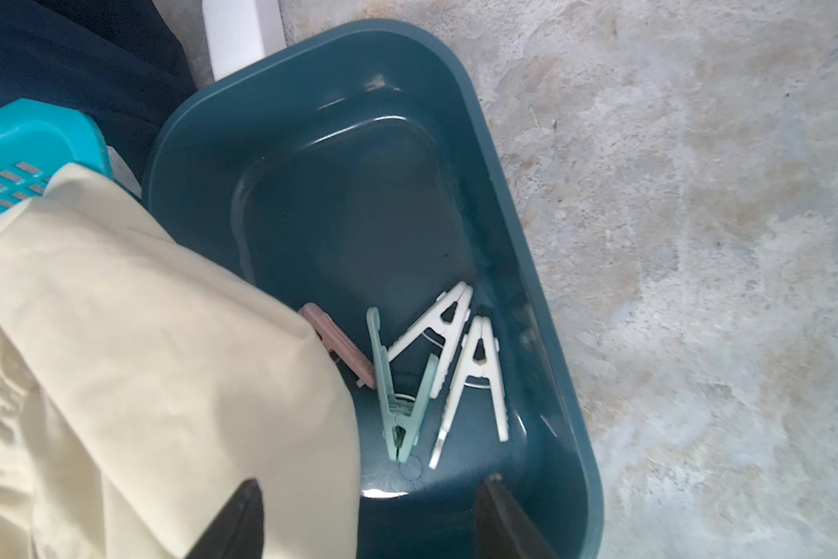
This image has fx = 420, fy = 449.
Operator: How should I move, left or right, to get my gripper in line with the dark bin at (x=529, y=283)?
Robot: right
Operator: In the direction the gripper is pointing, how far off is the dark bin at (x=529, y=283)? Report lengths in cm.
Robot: 8.4
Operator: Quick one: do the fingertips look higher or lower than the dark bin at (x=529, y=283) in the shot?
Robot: lower
